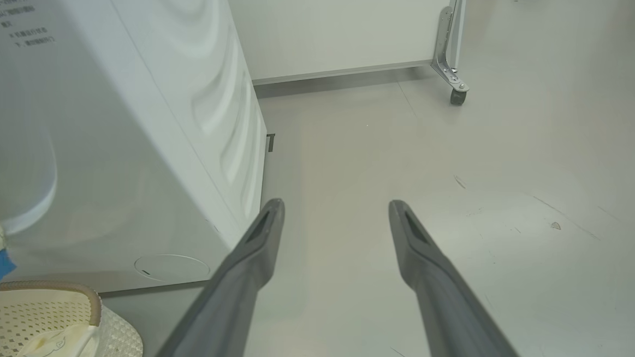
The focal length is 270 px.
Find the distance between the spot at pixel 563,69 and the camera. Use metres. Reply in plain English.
The estimated depth of the spot at pixel 563,69 from the camera is 0.959 m.
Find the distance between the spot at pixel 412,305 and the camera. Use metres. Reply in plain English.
The estimated depth of the spot at pixel 412,305 from the camera is 0.436 m.
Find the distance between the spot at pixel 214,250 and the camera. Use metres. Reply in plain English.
The estimated depth of the spot at pixel 214,250 from the camera is 0.402 m.
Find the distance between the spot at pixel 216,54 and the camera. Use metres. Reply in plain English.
The estimated depth of the spot at pixel 216,54 from the camera is 0.435 m.
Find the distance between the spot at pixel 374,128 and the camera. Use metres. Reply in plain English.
The estimated depth of the spot at pixel 374,128 from the camera is 0.798 m.
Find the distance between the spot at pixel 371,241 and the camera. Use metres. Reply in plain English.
The estimated depth of the spot at pixel 371,241 from the camera is 0.534 m.
